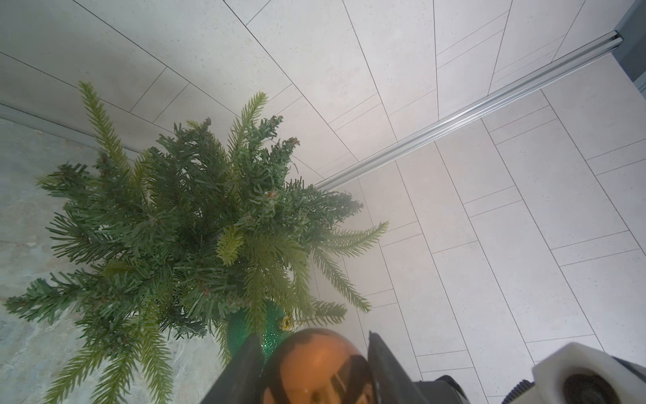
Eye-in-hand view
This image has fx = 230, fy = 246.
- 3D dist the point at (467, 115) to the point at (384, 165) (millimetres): 248
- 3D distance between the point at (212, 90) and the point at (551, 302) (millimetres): 832
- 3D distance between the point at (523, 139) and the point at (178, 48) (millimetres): 777
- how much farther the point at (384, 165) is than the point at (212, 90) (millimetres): 332
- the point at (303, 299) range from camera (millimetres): 147
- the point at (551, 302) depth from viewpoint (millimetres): 512
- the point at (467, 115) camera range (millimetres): 623
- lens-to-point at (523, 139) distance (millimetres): 577
